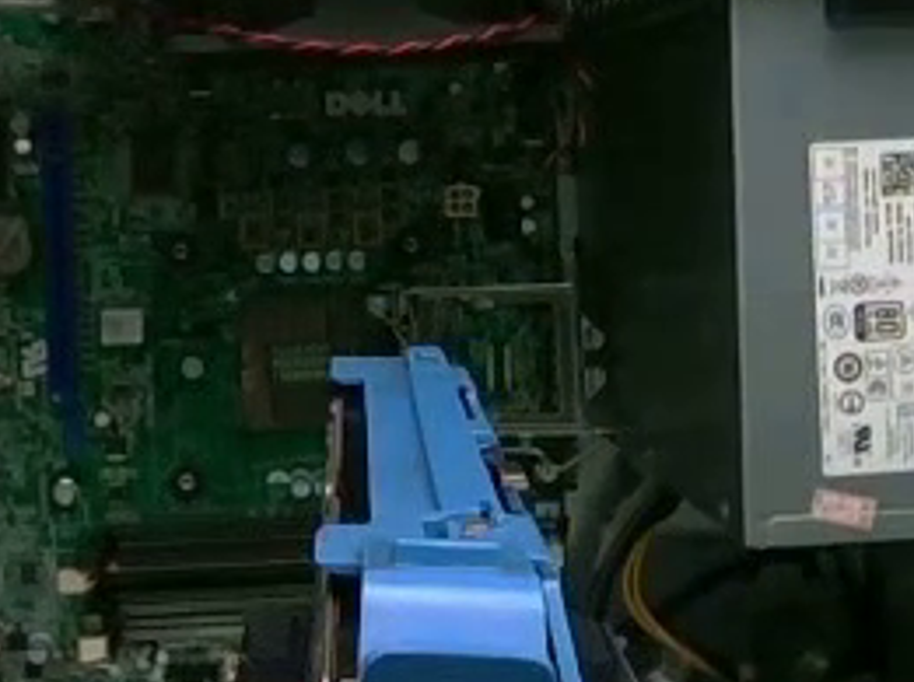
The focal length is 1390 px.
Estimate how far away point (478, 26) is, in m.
0.44
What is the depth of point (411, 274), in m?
0.45
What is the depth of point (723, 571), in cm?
47.1
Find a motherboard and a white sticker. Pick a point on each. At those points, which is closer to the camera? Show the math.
Motherboard: at (99, 239), depth ≈ 44.4 cm
White sticker: at (901, 208), depth ≈ 32.1 cm
Comparison: 32.1 < 44.4
Answer: white sticker
